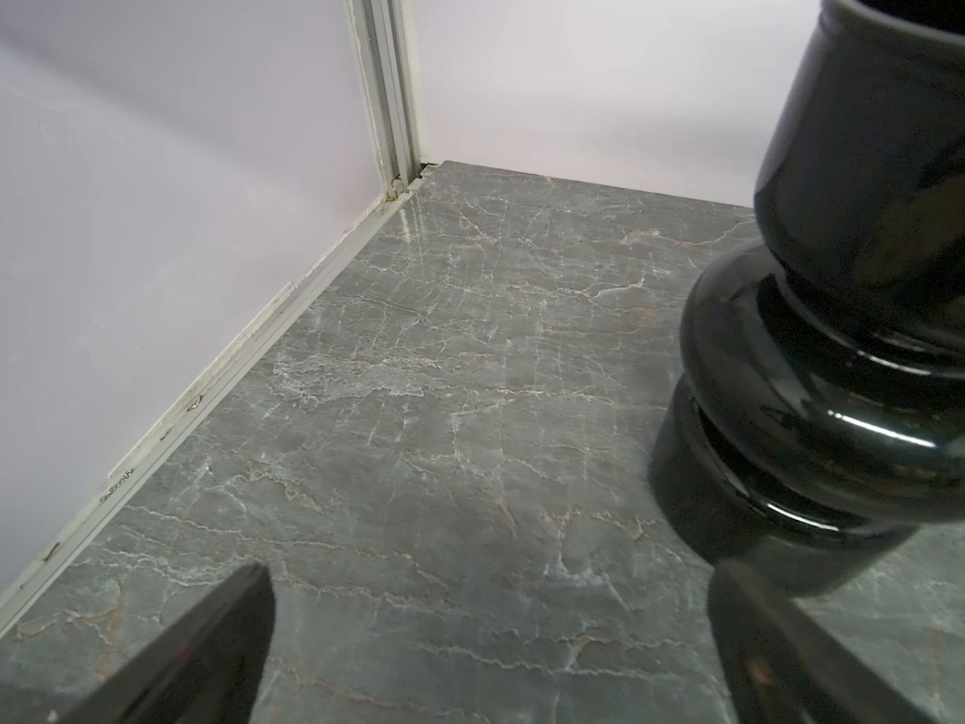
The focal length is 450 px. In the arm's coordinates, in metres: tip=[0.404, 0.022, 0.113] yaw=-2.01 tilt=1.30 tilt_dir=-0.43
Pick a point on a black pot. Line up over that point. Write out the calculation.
Black pot: at (877, 286)
Where the gripper would land: (489, 705)
Error right in the image ~ 0.092 m
Error up in the image ~ 0.048 m
Image right, in the arm's axes = (cos(yaw), sin(yaw)) = (cos(-2.01), sin(-2.01)) = (-0.425, -0.905)
Image up, in the arm's axes = (-sin(yaw), cos(yaw)) = (0.905, -0.425)
Move = error right * image right + error up * image up = 0.092 * (-0.425, -0.905) + 0.048 * (0.905, -0.425) = (0.004, -0.104) m
Target = tip + move = (0.404, 0.022) + (0.004, -0.104) = (0.408, -0.082) m
Length of the move = sqrt(0.004**2 + (-0.104)**2) = 0.104 m
Lined up to begin with (within 0.02 m)? 0.104 >= 0.02, so no
